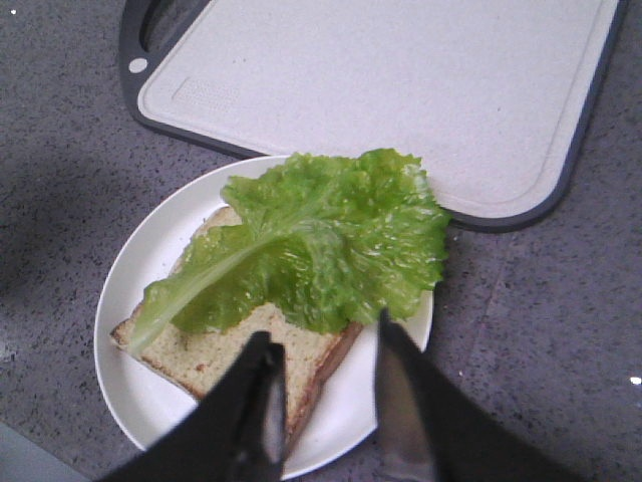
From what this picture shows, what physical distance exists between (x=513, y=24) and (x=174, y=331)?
305 mm

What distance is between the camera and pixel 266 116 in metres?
0.351

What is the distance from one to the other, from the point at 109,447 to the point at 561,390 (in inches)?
9.01

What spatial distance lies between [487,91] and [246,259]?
0.648 feet

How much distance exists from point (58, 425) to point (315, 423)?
0.144 meters

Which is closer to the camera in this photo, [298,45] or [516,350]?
[516,350]

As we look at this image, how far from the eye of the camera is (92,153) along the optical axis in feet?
1.222

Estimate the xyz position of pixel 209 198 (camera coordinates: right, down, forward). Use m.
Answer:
(-0.070, -0.020, 0.318)

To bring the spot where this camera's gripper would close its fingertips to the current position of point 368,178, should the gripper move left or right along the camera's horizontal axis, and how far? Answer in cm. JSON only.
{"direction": "right", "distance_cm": 2.4}

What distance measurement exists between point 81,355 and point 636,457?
0.288m

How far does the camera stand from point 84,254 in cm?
32.7

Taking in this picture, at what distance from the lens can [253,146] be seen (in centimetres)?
34.0

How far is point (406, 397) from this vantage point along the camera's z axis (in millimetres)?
83

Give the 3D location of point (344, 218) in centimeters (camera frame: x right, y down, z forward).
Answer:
(1.4, -0.6, 25.3)

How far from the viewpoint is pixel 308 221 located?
25.1cm

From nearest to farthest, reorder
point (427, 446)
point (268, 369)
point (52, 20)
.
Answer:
point (427, 446) → point (268, 369) → point (52, 20)

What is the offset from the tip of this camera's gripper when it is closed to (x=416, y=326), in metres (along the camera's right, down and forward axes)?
(0.046, 0.016, 0.127)

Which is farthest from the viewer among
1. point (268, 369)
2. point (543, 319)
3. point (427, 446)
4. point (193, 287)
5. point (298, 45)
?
point (298, 45)

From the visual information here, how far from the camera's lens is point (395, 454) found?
0.305ft

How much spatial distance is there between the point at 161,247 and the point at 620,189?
0.896ft

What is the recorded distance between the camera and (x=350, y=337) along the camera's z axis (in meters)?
0.251

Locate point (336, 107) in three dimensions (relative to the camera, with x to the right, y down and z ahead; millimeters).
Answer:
(13, -84, 344)

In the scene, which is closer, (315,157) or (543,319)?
(543,319)

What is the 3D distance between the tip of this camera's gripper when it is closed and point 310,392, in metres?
0.125

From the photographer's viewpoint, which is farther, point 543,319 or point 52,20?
point 52,20

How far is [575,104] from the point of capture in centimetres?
30.9

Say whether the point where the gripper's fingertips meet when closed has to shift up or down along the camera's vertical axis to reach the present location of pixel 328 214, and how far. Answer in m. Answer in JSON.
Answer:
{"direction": "up", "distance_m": 0.040}
